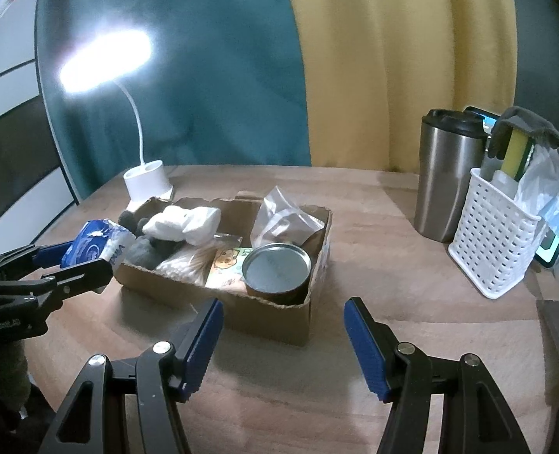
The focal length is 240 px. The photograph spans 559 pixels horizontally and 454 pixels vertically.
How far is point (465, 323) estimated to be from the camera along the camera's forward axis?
17.2 centimetres

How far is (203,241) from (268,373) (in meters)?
0.15

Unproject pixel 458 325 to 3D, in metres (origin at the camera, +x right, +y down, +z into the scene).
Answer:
(0.178, 0.096, 0.173)

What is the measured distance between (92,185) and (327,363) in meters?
0.79

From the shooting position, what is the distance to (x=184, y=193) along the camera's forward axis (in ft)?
1.50

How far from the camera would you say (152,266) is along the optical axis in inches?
9.88

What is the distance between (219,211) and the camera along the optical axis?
27.7 centimetres

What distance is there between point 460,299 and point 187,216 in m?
0.32

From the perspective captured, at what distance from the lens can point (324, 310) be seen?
221mm

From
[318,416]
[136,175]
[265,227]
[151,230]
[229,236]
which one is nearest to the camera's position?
[318,416]

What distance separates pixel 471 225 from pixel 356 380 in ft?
0.66

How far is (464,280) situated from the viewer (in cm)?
21.3

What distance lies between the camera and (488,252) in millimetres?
179

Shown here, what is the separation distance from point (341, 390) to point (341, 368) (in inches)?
0.82

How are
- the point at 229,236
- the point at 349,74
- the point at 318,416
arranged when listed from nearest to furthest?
1. the point at 318,416
2. the point at 229,236
3. the point at 349,74

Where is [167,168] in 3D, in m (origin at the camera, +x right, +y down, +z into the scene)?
(-0.309, -0.165, 0.598)

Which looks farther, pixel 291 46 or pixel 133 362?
pixel 291 46

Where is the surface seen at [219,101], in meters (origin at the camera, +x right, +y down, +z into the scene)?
(-0.128, -0.268, 0.449)

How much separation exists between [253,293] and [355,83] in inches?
14.99

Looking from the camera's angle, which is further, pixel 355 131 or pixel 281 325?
pixel 355 131

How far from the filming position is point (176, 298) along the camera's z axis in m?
0.21

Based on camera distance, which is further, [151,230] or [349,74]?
[349,74]

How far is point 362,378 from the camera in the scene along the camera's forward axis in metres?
0.16
